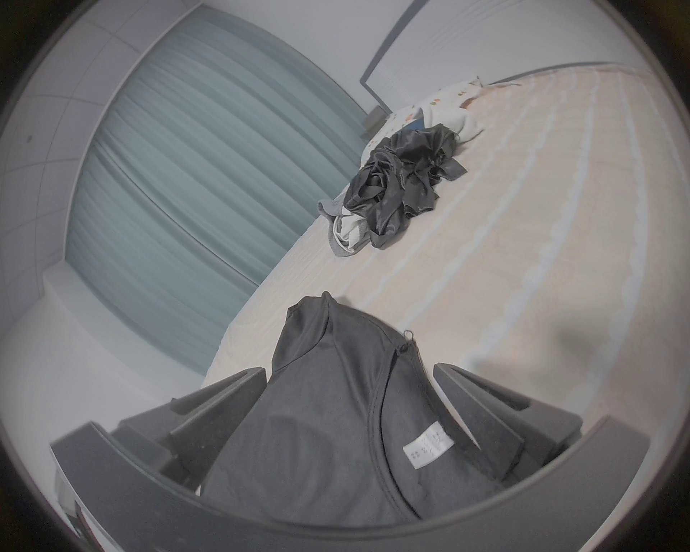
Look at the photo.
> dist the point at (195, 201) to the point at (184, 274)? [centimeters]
Estimated: 67.9 centimeters.
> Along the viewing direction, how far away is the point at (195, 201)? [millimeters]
The point at (195, 201) sits about 1176 millimeters away.
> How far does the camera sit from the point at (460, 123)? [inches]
About 11.4 inches.
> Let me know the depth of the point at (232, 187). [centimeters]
About 121.8 centimeters from the camera.
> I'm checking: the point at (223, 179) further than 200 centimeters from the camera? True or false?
false
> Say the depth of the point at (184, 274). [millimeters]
It's roughly 1393 millimeters from the lens.
